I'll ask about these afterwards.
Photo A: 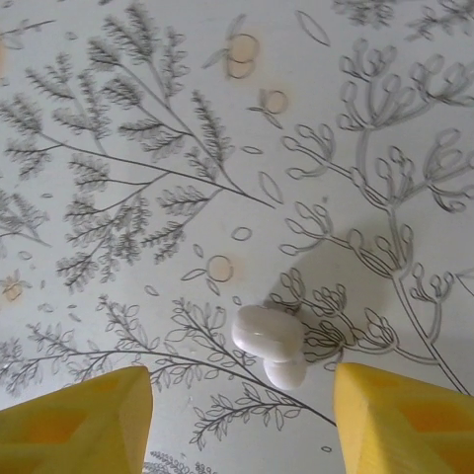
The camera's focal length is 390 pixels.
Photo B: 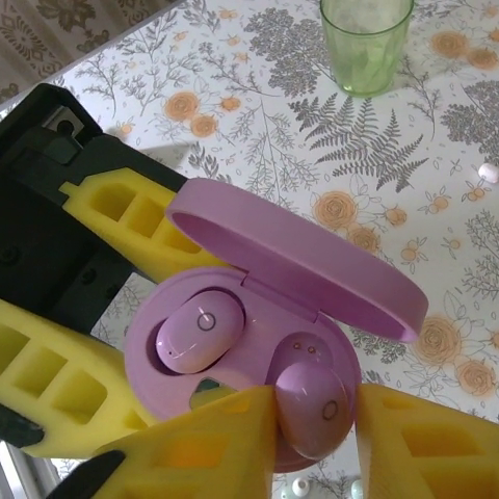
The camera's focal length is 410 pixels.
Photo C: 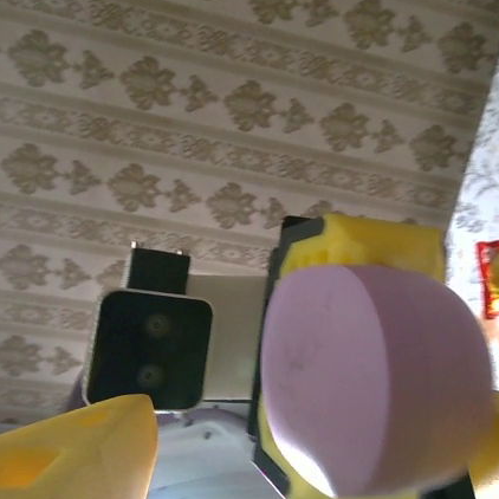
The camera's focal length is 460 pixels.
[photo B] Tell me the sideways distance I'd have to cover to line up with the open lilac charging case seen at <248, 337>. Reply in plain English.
In the left-right direction, the open lilac charging case seen at <248, 337> is displaced from the claw by 16 mm left.

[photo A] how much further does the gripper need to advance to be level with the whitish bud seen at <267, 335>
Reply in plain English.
Looking down the gripper's axis, the fingertips are behind the whitish bud seen at <267, 335> by 20 mm.

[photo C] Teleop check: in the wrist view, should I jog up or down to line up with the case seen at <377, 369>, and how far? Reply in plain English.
The gripper's vertical error to the case seen at <377, 369>, expressed in its own frame, is 25 mm up.

